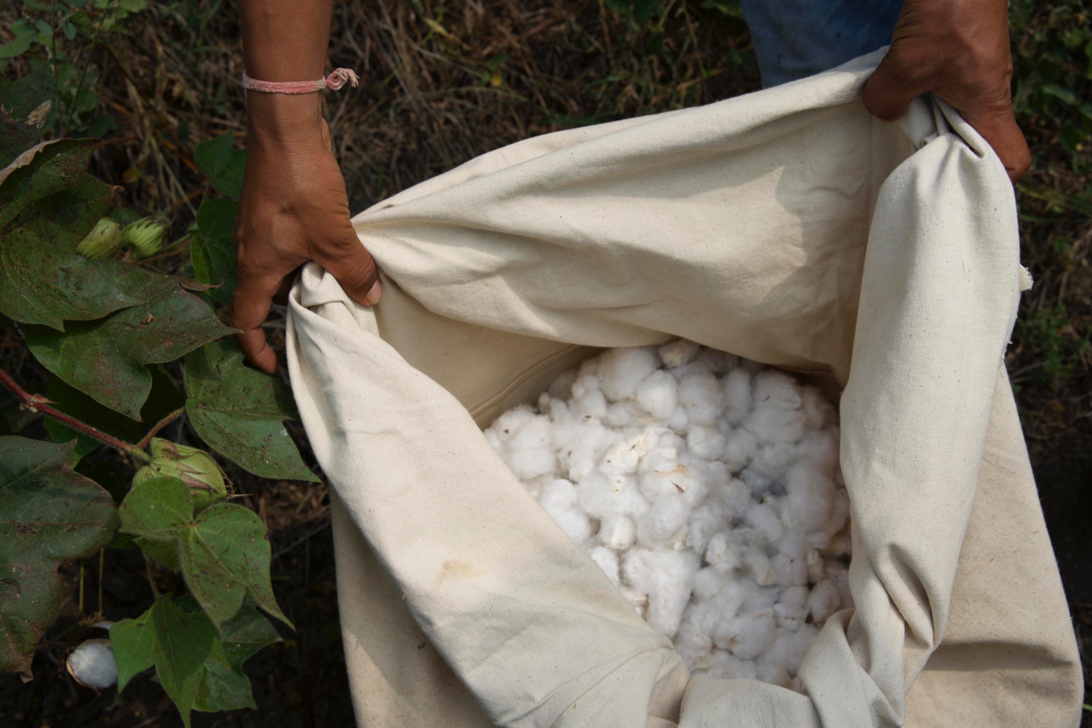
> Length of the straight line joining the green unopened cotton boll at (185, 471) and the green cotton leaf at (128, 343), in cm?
9.1 centimeters
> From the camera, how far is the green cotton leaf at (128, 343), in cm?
64.1 centimeters
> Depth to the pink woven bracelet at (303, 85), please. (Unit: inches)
25.4 inches
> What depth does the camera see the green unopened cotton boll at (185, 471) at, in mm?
626 millimeters
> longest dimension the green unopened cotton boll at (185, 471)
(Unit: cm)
5.2 centimeters
